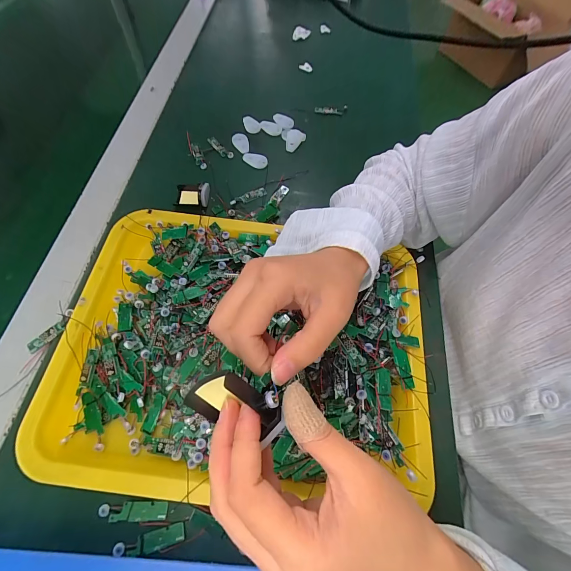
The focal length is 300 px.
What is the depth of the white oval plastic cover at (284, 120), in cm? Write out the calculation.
Edge pixels: (272, 116), (293, 126)
Real size ≈ 3.5 cm
Size in the image = √((293 - 272)² + (126 - 116)²) = 23 px
Depth = focal length · real size / size in the image = 300 · 3.5 / 23 = 45.7 cm
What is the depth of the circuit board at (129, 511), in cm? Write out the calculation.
Edge pixels: (98, 511), (168, 511)
Real size ≈ 5.6 cm
Size in the image = 168 - 98 = 70 px
Depth = focal length · real size / size in the image = 300 · 5.6 / 70 = 24.0 cm
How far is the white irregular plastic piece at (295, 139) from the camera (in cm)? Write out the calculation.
Edge pixels: (293, 128), (293, 152)
Real size ≈ 3.5 cm
Size in the image = 152 - 128 = 24 px
Depth = focal length · real size / size in the image = 300 · 3.5 / 24 = 43.8 cm
